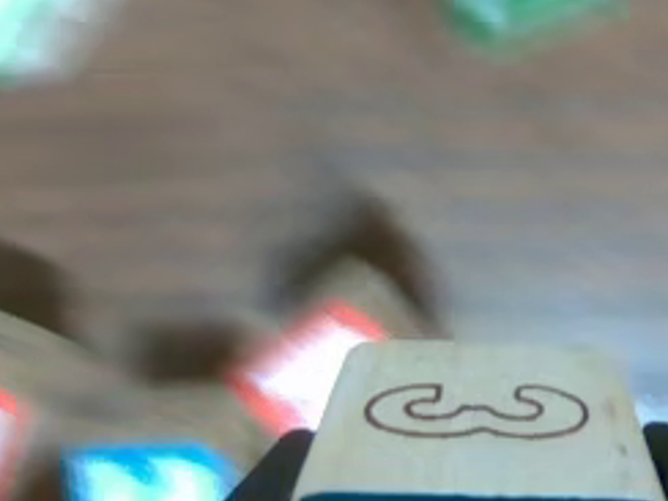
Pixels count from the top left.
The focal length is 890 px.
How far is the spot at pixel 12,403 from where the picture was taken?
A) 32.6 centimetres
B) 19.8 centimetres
B
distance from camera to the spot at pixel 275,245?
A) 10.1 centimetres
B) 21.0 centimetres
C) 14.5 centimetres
B
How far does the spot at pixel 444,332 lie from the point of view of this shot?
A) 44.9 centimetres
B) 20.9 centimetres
B
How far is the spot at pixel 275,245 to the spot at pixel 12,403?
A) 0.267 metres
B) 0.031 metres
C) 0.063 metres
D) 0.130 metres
C
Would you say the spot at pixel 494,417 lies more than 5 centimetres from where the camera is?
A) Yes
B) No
A
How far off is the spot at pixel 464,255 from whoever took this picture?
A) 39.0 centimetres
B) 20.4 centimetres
B
